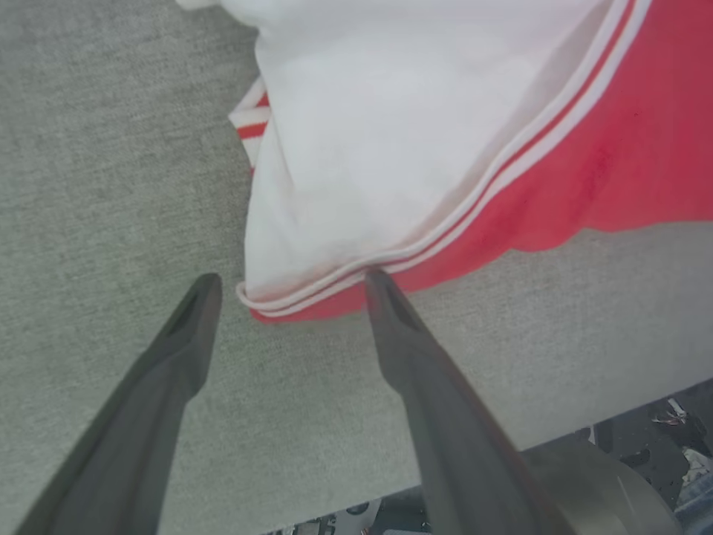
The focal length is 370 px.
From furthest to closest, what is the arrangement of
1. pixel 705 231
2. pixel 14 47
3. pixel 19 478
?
pixel 705 231 > pixel 19 478 > pixel 14 47

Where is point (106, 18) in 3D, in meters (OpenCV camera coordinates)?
(-0.075, -0.076, 0.097)

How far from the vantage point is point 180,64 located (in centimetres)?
10.4

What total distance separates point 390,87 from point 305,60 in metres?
0.03

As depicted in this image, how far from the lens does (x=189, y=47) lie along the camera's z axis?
0.340 feet

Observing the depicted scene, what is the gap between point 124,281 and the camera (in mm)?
113

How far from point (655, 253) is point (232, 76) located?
183 mm

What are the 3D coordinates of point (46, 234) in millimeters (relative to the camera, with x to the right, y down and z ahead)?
(-99, -10, 104)

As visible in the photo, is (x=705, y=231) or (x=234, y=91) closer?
(x=234, y=91)

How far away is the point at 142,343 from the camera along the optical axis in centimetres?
11.9

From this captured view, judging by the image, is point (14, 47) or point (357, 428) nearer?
point (14, 47)

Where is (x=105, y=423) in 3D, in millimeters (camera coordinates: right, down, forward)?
(-44, 27, 59)

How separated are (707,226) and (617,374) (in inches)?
2.98

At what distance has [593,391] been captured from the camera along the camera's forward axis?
17.9 cm

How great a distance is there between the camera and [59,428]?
119 mm

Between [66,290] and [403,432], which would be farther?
[403,432]

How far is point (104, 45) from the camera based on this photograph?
0.10 m

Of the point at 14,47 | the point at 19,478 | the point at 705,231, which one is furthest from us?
the point at 705,231

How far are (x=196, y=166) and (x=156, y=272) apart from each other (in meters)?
0.04

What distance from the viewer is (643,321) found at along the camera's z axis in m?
0.17

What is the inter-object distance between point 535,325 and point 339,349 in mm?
82

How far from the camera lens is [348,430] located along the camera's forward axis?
0.494ft

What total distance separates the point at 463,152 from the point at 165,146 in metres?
0.09
